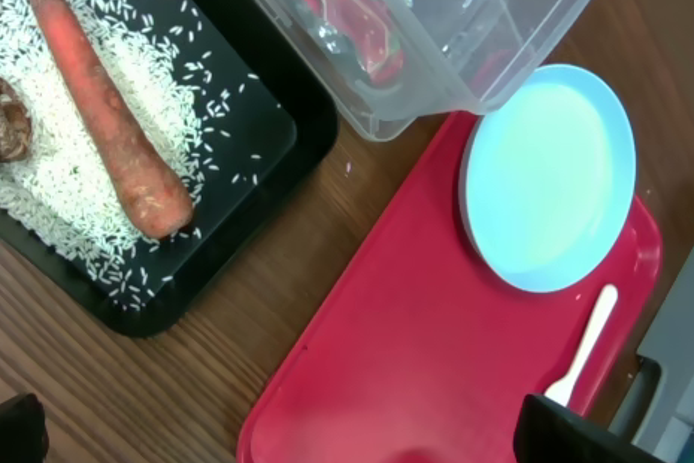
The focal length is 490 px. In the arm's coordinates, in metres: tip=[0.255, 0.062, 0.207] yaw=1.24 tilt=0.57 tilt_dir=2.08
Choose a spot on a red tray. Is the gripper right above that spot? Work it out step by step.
Red tray: pixel (381, 423)
Spot straight below the gripper: (143, 287)
Gap right in the picture ≈ 0.179 m
Gap up in the picture ≈ -0.114 m
Picture right, in the arm's axes = (cos(yaw), sin(yaw)) = (cos(1.24), sin(1.24)) = (0.325, 0.946)
Picture up, in the arm's axes = (-sin(yaw), cos(yaw)) = (-0.946, 0.325)
Move = gap right × picture right + gap up × picture up = 0.179 × (0.325, 0.946) + (-0.114) × (-0.946, 0.325) = (0.166, 0.132) m
New position = tip + move = (0.255, 0.062) + (0.166, 0.132) = (0.421, 0.194) m
Distance to move = √(0.166² + 0.132²) = 0.212 m
Lined up (within 0.02 m)? 0.212 ≥ 0.02, so no
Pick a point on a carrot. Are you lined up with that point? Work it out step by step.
Carrot: pixel (149, 187)
Spot straight below the gripper: (143, 287)
Gap right in the picture ≈ -0.001 m
Gap up in the picture ≈ 0.058 m
Picture right, in the arm's axes = (cos(yaw), sin(yaw)) = (cos(1.24), sin(1.24)) = (0.325, 0.946)
Picture up, in the arm's axes = (-sin(yaw), cos(yaw)) = (-0.946, 0.325)
Move = gap right × picture right + gap up × picture up = -0.001 × (0.325, 0.946) + 0.058 × (-0.946, 0.325) = (-0.055, 0.018) m
New position = tip + move = (0.255, 0.062) + (-0.055, 0.018) = (0.200, 0.080) m
Distance to move = √((-0.055)² + 0.018²) = 0.058 m
Lined up (within 0.02 m)? 0.058 ≥ 0.02, so no
